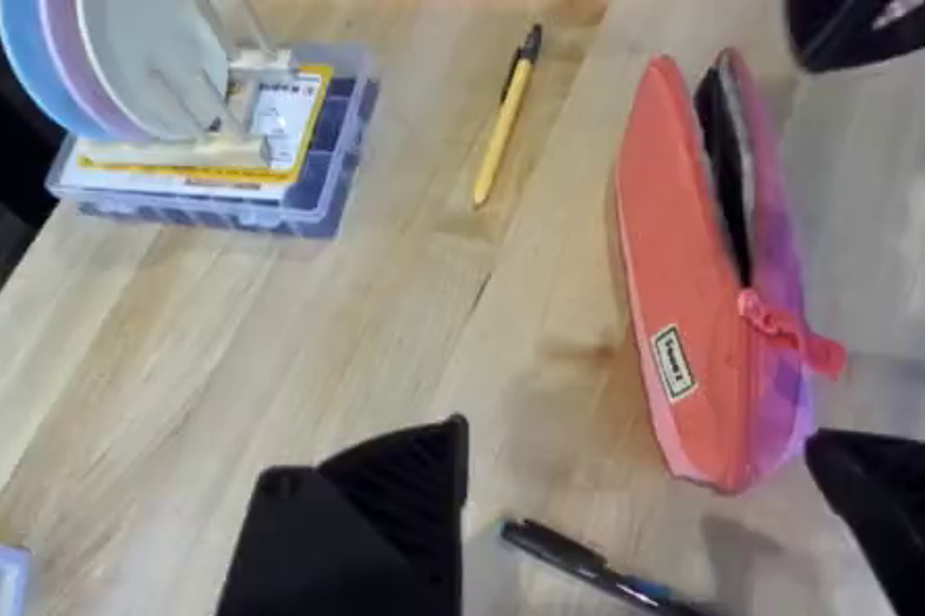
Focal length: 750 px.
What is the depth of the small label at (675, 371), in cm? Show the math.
True span ≈ 3.5 cm
Endpoints: (662, 330), (683, 395)
Apparent span = √((683 - 662)² + (395 - 330)²) = 68 px
Depth = focal length · true span / apparent span = 750 · 3.5 / 68 = 38.6 cm
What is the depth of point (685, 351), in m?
0.37
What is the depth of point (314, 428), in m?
0.44
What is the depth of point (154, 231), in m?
0.51
